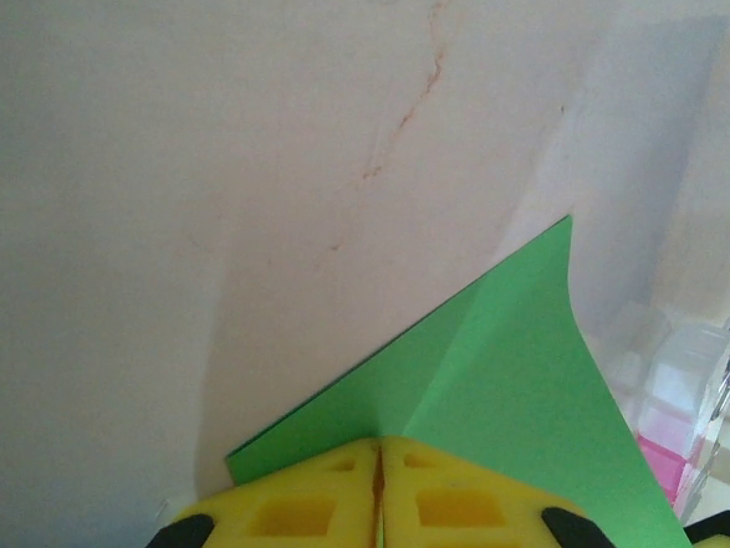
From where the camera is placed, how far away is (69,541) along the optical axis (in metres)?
0.056

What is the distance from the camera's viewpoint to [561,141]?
0.108 metres

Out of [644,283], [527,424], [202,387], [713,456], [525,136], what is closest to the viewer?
[202,387]

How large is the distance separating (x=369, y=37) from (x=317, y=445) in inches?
2.47

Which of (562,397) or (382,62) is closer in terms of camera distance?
(382,62)

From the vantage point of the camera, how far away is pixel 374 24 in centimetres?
6.5

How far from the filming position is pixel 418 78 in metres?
0.073

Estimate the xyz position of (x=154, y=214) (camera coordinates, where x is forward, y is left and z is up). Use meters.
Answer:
(0.052, 0.023, 0.006)

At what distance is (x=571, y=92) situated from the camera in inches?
4.14

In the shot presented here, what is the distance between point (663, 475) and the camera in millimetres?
248

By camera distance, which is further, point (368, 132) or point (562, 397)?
point (562, 397)

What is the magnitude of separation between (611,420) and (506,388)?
6.7cm

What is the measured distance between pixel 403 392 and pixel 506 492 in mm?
29

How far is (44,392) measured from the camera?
1.95 inches

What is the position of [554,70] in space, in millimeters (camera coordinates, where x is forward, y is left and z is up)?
(98, -38, 41)

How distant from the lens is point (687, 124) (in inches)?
6.50

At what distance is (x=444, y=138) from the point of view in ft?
0.266

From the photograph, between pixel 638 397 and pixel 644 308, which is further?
pixel 638 397

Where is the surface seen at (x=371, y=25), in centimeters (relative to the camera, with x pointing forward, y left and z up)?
(6.5, -0.1, 3.3)

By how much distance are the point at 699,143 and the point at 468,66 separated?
0.149 m

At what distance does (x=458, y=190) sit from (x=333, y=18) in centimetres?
3.8

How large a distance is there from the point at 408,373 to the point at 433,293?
1.6 cm

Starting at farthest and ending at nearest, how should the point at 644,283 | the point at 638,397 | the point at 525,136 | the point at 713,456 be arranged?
the point at 713,456
the point at 638,397
the point at 644,283
the point at 525,136
